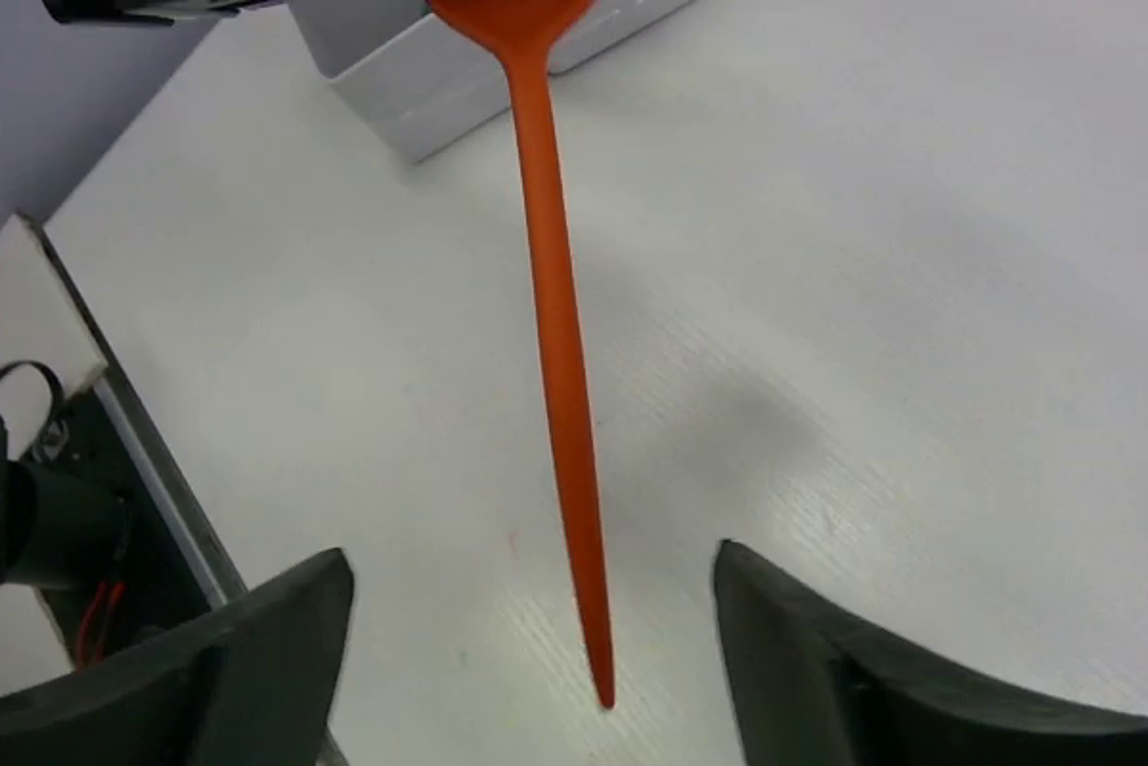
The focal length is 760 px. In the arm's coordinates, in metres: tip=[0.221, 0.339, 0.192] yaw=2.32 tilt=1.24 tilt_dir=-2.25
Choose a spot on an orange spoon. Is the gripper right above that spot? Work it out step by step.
Orange spoon: pixel (519, 29)
Where the gripper would land: (708, 643)
Offset right in the image ≈ 0.014 m (measured parallel to the ground, though from here the point appears left of the landing spot)
Offset up in the image ≈ 0.095 m
Image right, in the arm's axes = (cos(yaw), sin(yaw)) = (cos(2.32), sin(2.32)) = (-0.681, 0.732)
Image up, in the arm's axes = (-sin(yaw), cos(yaw)) = (-0.732, -0.681)
Move = offset right × image right + offset up × image up = 0.014 × (-0.681, 0.732) + 0.095 × (-0.732, -0.681) = (-0.079, -0.054) m
New position = tip + move = (0.221, 0.339) + (-0.079, -0.054) = (0.142, 0.285) m
Distance to move = √((-0.079)² + (-0.054)²) = 0.096 m
Lined up (within 0.02 m)? 0.096 ≥ 0.02, so no
